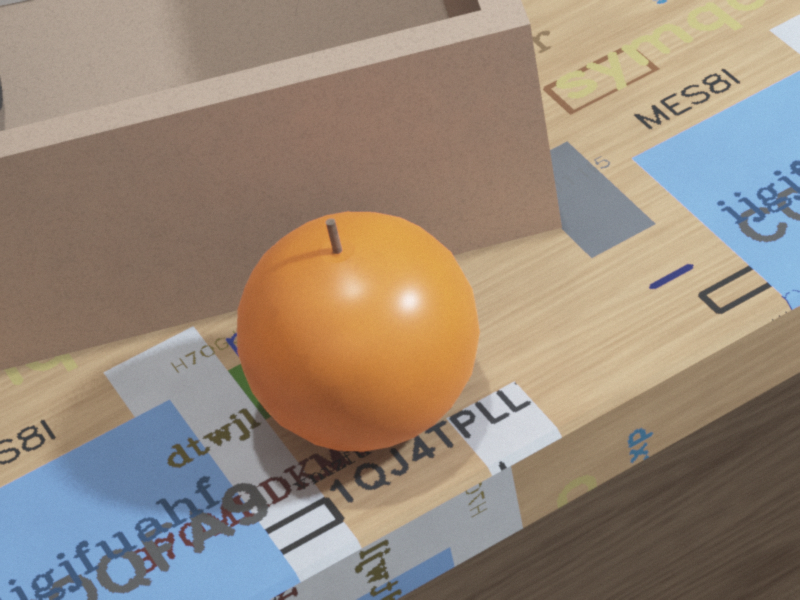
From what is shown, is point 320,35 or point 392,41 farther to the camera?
point 320,35

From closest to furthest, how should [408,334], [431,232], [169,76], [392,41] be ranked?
1. [408,334]
2. [392,41]
3. [431,232]
4. [169,76]

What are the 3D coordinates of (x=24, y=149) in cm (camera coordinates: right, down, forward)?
(-10.0, -4.0, 60.5)

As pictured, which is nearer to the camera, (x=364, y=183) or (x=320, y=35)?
(x=364, y=183)

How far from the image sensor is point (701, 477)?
4.632 ft

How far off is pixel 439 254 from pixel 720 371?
91mm

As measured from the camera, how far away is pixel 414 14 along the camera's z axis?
2.420 feet

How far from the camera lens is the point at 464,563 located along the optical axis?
139.4cm

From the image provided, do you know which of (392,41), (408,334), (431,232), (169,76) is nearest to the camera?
(408,334)

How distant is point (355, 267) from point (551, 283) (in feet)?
0.285

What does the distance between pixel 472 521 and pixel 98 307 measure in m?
0.126

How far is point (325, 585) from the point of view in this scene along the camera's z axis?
0.590m

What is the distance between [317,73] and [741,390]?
0.147 m

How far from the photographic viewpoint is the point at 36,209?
2.028ft

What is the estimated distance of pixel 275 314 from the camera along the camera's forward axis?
577 mm

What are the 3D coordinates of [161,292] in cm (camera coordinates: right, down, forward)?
(-6.8, -0.2, 64.7)

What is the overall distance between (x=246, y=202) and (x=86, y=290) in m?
0.053

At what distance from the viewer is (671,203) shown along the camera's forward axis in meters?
0.659

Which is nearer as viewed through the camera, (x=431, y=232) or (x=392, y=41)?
(x=392, y=41)

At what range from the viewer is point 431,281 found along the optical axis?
579mm

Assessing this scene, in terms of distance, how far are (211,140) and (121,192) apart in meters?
0.029

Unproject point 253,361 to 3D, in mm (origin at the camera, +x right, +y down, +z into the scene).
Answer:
(-38, 16, 585)

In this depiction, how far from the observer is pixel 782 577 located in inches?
53.06
